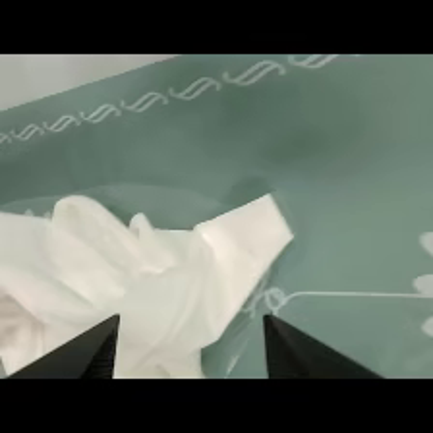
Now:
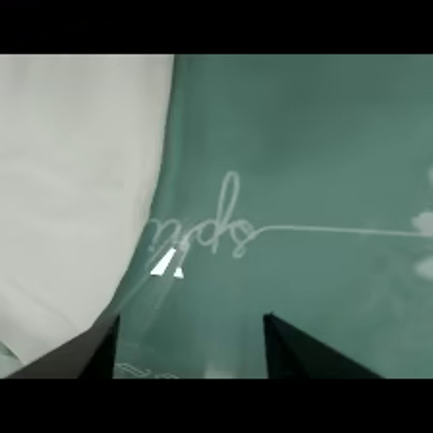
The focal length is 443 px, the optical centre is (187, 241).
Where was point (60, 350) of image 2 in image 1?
on the gripper
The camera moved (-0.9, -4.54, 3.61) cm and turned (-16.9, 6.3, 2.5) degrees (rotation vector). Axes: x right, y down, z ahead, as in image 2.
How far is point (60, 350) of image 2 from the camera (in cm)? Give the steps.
Same point in image 1: it moves with the camera, so can't triangulate
Estimated depth ≈ 15.1 cm
